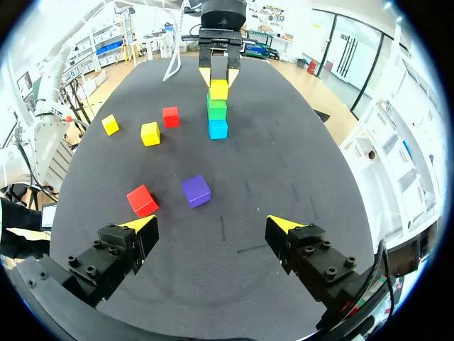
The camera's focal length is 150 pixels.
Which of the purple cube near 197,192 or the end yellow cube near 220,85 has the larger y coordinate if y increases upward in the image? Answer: the end yellow cube
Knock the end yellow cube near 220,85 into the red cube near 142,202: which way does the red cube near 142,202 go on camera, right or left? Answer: left
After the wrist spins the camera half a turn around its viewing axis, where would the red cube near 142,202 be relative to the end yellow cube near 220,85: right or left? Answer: right
